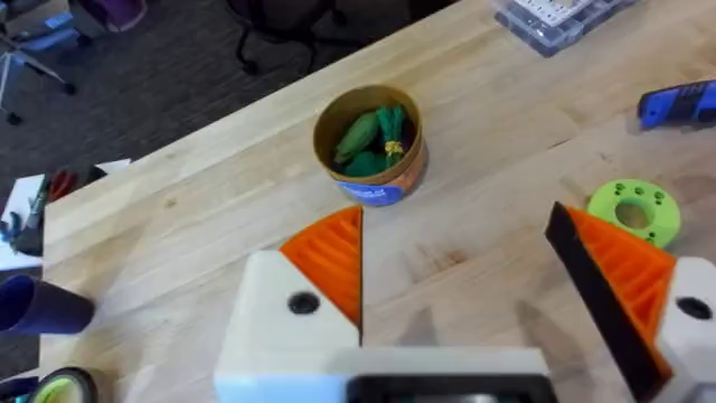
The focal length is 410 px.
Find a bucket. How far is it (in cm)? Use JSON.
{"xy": [375, 168], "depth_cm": 51.9}
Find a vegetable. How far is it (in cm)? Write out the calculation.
Location: (367, 132)
Edges: (333, 161), (377, 117)
Size in the image = √((377 − 333)² + (161 − 117)²) = 62 px
Actual size ≈ 8.3 cm
Depth = focal length × actual size / size in the image = 410 × 8.3 / 62 = 54.9 cm
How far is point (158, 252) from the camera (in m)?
0.628
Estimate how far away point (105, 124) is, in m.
2.246
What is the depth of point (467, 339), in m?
0.459
